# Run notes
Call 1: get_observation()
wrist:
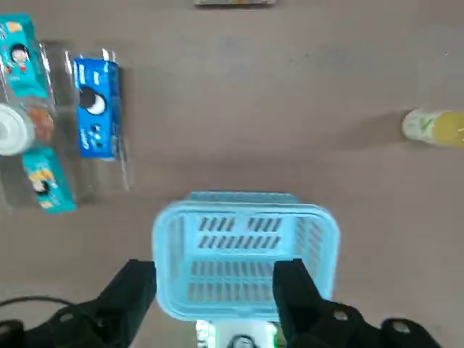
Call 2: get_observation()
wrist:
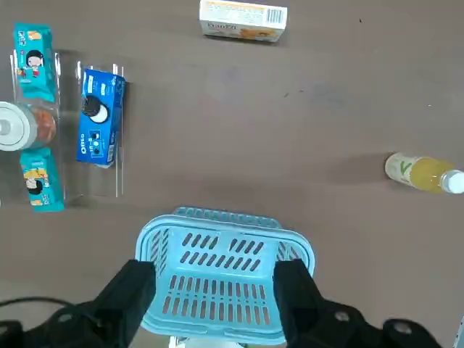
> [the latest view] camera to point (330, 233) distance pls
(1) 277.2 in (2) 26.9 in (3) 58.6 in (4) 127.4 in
(2)
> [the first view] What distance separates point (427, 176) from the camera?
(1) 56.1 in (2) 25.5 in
(2)
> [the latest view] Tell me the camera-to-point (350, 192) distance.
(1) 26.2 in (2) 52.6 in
(1)
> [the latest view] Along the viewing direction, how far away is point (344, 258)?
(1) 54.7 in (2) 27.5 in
(2)
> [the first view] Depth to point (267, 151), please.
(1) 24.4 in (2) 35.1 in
(1)
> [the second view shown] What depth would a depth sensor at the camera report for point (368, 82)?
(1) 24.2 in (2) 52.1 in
(1)
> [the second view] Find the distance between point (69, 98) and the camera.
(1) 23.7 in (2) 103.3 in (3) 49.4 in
(1)
